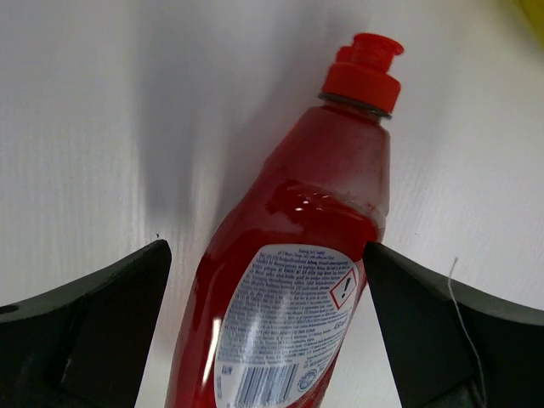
> Gripper tips nearest to the red cap or the bottle located at column 280, row 280?
the bottle
